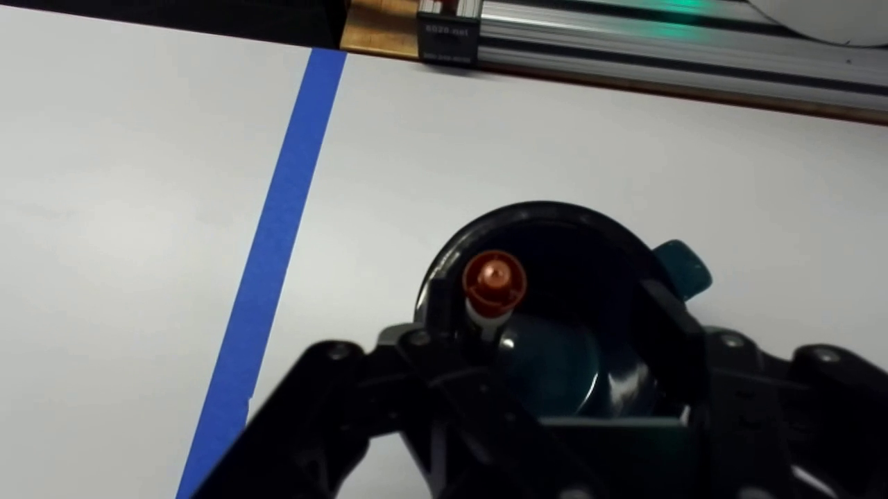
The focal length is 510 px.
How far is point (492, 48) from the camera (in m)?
0.318
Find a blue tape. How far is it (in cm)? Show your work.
Pixel: (236, 373)
Opposite edges: (243, 270), (283, 282)
Size in pixels = √((283 − 243)² + (282 − 270)²) = 42 px
Physical size ≈ 2.4 cm
Depth = focal length × physical size / size in pixels = 510 × 2.4 / 42 = 29.1 cm
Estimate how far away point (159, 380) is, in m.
0.267
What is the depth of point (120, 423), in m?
0.260
